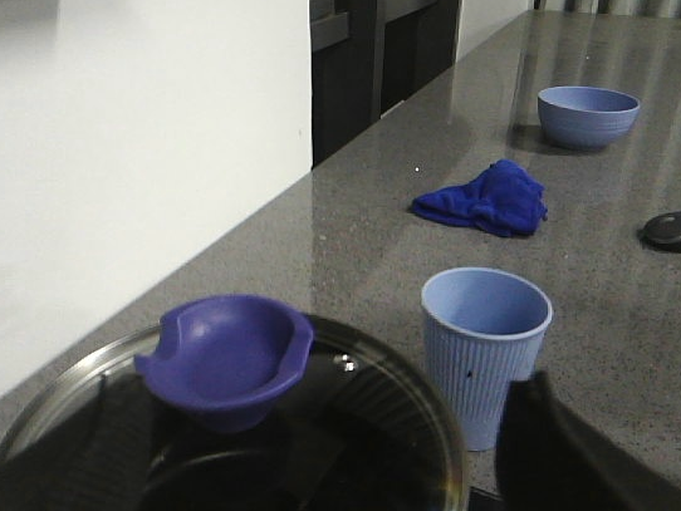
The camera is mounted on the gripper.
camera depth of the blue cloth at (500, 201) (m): 0.732
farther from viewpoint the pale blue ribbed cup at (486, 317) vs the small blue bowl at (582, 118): small blue bowl
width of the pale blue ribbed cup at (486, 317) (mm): 68
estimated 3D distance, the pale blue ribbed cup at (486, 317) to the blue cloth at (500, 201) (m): 0.324
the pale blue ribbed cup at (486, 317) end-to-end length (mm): 123
